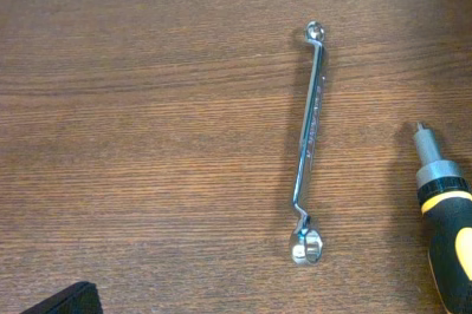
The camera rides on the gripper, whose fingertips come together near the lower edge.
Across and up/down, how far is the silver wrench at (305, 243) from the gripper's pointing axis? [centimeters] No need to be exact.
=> 1 cm to the right, then 5 cm down.
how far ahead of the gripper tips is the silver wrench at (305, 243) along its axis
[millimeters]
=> 86 mm.
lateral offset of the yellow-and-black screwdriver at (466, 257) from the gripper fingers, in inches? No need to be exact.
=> 3 in to the right.
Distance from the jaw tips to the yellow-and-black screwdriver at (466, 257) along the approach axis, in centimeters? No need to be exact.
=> 6 cm.
